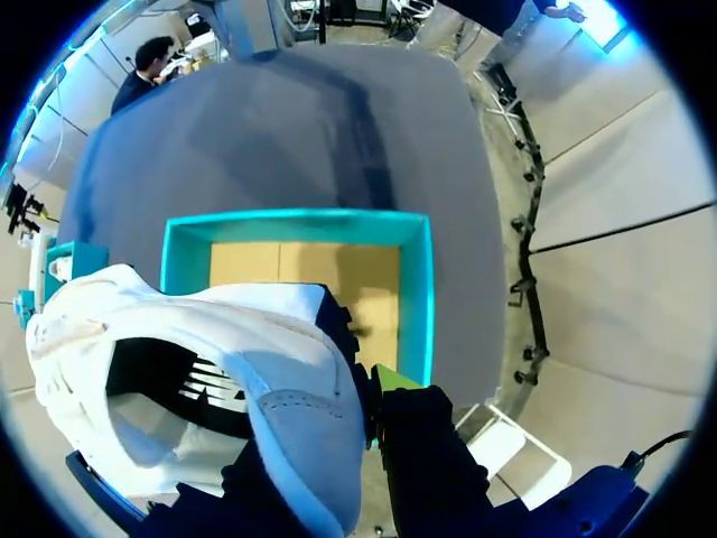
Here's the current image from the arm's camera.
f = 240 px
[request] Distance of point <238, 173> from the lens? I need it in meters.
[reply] 0.415 m.
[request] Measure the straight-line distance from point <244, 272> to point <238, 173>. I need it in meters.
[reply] 0.212 m.
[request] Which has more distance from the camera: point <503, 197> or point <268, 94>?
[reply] Point <503, 197>.
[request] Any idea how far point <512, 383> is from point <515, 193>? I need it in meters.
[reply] 1.292 m.
